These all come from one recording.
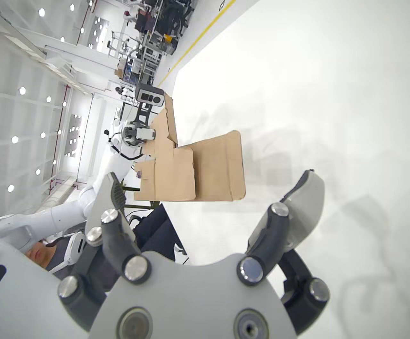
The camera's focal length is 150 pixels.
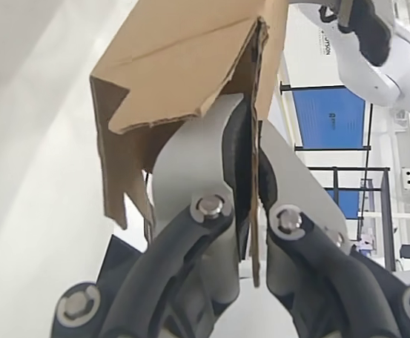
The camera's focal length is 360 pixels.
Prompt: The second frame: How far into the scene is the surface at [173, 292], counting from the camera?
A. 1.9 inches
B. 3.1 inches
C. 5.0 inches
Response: B. 3.1 inches

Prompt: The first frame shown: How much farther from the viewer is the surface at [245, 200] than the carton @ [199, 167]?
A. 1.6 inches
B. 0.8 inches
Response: A. 1.6 inches

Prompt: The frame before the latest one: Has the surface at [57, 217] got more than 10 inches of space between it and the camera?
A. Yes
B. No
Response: A. Yes

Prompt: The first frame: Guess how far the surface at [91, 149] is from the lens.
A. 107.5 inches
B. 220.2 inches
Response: B. 220.2 inches

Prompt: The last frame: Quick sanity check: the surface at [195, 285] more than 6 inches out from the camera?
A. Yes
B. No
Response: B. No

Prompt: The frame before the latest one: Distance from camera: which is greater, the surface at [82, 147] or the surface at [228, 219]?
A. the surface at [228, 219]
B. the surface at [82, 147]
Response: B. the surface at [82, 147]

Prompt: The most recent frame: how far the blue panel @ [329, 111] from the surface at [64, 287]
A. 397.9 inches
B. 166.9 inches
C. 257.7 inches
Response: B. 166.9 inches

